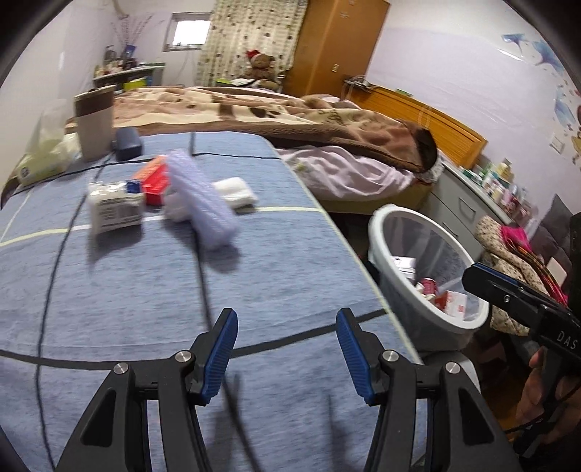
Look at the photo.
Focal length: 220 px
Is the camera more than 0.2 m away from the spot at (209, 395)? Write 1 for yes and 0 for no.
0

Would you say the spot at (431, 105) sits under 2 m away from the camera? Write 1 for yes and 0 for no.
1

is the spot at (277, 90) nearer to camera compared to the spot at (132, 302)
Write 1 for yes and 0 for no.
0

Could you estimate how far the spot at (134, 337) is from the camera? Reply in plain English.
Depth: 0.126 m.

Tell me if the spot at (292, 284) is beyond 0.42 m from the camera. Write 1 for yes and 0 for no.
0

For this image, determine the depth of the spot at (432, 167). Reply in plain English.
0.754 m or so.

